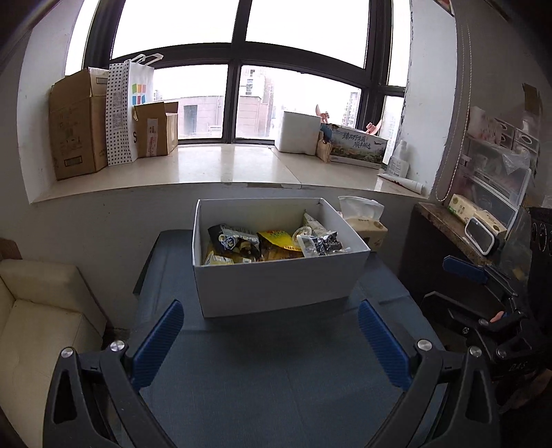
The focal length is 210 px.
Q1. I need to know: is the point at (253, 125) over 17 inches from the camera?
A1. yes

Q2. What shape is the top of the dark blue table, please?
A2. The tabletop is rectangular.

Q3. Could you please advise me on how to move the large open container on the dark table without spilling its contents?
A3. Keep it level and support it from both sides while lifting it slowly.

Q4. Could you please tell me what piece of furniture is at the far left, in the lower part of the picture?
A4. A cream-coloured padded seat.

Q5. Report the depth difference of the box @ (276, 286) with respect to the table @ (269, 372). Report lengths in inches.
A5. 2.2 inches

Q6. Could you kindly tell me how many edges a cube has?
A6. A cube has twelve edges.

